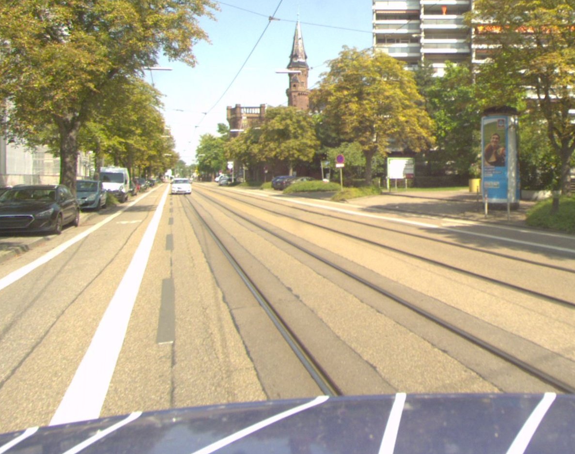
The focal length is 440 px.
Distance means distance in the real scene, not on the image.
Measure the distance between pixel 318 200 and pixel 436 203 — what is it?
10247 mm

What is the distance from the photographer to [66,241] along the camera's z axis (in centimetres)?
1461

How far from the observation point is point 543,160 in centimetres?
1970

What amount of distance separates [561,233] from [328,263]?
21.9 ft

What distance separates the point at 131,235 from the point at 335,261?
7.89m

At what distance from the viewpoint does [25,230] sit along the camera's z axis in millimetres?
14530

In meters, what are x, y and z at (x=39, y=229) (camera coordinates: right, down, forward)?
(-6.61, -0.07, 14.77)

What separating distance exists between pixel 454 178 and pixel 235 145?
46894 mm

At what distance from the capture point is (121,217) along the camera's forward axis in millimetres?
21422

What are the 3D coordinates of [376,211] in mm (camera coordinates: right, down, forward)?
(4183, -654, 20057)

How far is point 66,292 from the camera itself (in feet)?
25.5

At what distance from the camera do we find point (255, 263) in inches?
353

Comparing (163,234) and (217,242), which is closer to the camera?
(217,242)

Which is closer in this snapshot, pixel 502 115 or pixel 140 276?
pixel 140 276

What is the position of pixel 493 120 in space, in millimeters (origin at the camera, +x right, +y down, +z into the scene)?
(8223, -4173, 15920)

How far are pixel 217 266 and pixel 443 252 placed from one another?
4.25m

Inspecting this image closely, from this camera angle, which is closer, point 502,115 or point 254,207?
point 502,115

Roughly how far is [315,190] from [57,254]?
101ft

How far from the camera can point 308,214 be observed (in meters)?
19.5

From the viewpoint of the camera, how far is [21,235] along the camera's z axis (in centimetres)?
1450

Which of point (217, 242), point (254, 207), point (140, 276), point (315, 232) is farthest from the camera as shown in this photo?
point (254, 207)

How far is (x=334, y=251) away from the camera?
9.71 m

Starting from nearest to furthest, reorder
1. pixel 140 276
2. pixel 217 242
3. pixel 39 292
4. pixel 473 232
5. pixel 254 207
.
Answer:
1. pixel 39 292
2. pixel 140 276
3. pixel 473 232
4. pixel 217 242
5. pixel 254 207
